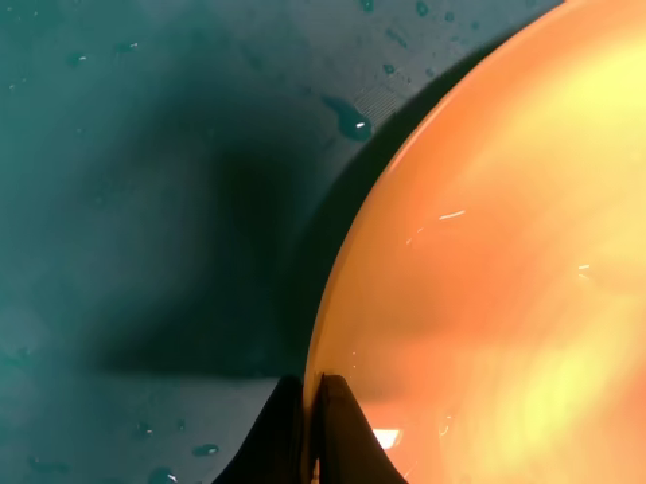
Input: Estimate how far from the lens the spot at pixel [611, 127] is.
Output: about 96 millimetres
Input: Now find how far the yellow-green plate at [552, 242] is from the spot at pixel [625, 451].
Output: about 60 millimetres
Input: For this image, is the spot at pixel [37, 254] less than 200 millimetres away from the camera?
Output: yes
Input: From this vantage point, how far off is the yellow-green plate at [552, 242]?
Output: about 101 millimetres
Input: Is the spot at pixel [517, 441] less than 200 millimetres out from the lens?
Output: yes
Input: What is the depth value of the spot at pixel [641, 273]?
Output: about 104 millimetres
Input: the depth at the spot at pixel [474, 429]?
Output: about 108 millimetres
